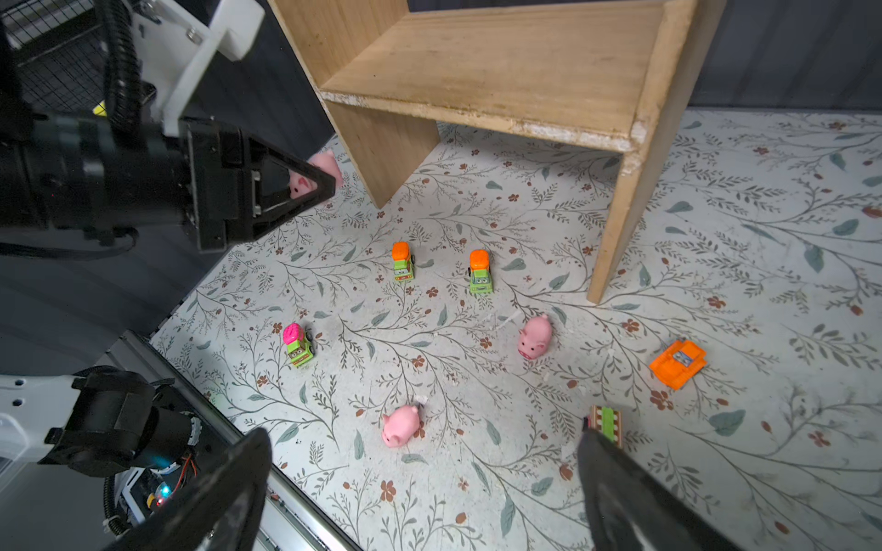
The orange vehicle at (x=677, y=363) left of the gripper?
No
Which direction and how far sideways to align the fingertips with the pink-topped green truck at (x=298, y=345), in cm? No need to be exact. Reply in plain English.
The lateral move that lines the hand up with the pink-topped green truck at (x=298, y=345) is 17 cm left.
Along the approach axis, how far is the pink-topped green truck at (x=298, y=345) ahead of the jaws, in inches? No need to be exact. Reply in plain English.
Along the tool axis, the pink-topped green truck at (x=298, y=345) sits beyond the tool tip by 11 in.
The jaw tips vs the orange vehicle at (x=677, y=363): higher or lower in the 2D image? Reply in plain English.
The jaw tips are lower in the 2D image.
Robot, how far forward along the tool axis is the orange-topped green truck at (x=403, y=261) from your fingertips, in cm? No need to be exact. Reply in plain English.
Depth-wise, along the approach, the orange-topped green truck at (x=403, y=261) lies in front of the fingers by 35 cm.
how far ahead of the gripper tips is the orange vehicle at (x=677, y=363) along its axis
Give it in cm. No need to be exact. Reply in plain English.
The along-axis distance from the fingertips to the orange vehicle at (x=677, y=363) works out to 16 cm.
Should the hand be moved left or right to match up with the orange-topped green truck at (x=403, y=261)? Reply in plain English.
The orange-topped green truck at (x=403, y=261) lies to the gripper's left.
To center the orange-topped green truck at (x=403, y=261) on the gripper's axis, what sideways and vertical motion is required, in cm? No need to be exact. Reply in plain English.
Aligning the claw with the orange-topped green truck at (x=403, y=261) in the gripper frame takes 3 cm left and 11 cm down.
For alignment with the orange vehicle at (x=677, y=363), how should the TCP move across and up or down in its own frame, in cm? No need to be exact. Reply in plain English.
The sideways and vertical offset from the gripper's axis to the orange vehicle at (x=677, y=363) is 24 cm right and 12 cm down.
